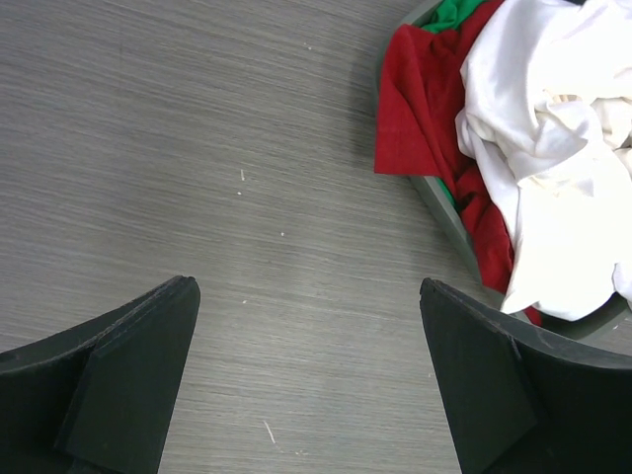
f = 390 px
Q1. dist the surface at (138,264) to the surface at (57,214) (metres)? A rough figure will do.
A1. 0.08 metres

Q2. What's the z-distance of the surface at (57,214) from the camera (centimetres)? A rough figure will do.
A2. 33 centimetres

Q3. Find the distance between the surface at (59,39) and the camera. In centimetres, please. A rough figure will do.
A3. 34 centimetres

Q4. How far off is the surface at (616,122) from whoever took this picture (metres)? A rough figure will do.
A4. 0.32 metres

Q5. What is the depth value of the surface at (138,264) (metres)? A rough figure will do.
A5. 0.34 metres

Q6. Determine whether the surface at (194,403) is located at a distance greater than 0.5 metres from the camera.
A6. No

